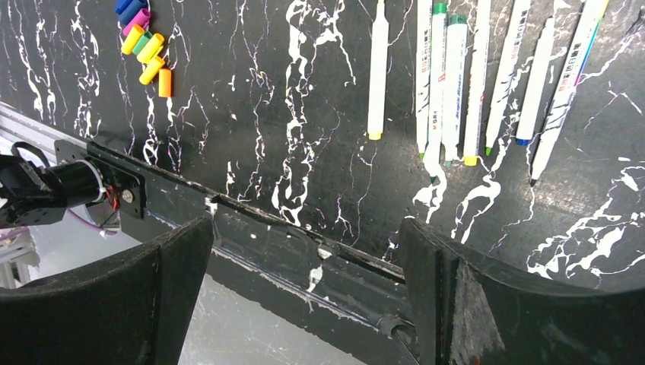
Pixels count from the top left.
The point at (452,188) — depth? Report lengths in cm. 27.4
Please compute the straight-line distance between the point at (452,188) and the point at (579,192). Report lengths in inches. 3.4
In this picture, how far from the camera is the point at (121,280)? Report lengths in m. 0.080
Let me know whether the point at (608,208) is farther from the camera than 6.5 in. yes
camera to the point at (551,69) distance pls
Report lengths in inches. 8.7
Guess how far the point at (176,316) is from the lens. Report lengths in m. 0.109
